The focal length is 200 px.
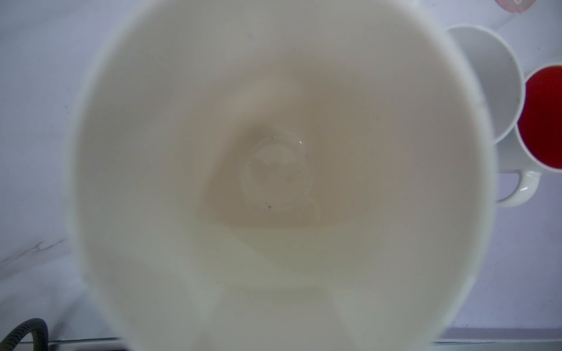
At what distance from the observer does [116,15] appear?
0.23m

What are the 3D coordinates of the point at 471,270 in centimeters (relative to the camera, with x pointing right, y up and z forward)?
(5.9, -2.9, 6.0)

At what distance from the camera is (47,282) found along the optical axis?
215 mm

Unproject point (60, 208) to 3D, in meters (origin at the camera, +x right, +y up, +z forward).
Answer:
(-0.241, -0.039, 0.218)

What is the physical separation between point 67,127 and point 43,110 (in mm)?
32

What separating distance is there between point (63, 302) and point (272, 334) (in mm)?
292

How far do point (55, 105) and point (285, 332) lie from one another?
0.33m

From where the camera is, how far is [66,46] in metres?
0.23

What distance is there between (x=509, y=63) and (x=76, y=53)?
408mm

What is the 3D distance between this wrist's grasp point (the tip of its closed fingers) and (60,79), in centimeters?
31.9

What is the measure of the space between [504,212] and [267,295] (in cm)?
31.3

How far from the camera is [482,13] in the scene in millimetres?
250

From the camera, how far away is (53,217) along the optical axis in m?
0.22

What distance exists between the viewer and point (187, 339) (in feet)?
0.23

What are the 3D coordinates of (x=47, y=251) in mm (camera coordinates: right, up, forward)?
(-252, -83, 216)

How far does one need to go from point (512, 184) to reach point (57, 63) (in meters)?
0.55

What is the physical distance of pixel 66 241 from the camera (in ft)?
0.71

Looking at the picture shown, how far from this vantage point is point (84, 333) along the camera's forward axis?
0.702ft

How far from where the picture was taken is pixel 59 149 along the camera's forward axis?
0.22m
